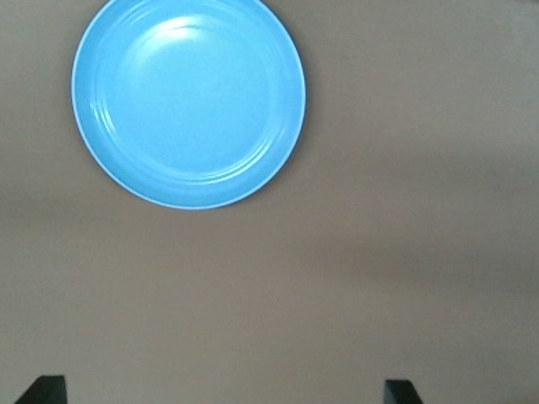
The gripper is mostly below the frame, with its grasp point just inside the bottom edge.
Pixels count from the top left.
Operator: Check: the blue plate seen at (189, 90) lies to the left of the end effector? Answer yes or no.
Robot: yes
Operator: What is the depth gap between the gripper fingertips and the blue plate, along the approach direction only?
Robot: roughly 32.0 cm
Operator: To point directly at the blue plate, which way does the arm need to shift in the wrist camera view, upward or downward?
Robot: up
